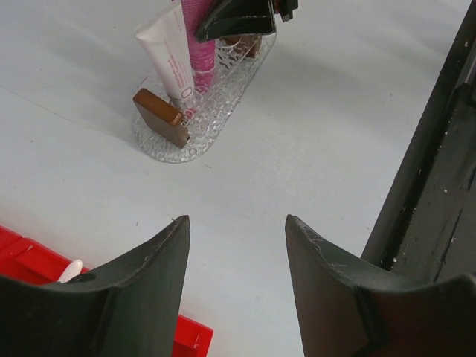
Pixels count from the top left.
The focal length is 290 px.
The side of the gripper that the pink toothpaste tube at x=202, y=48 is on is the left.
From the fingertips, the distance to the white tube at x=162, y=37 comes to 19.2 cm.
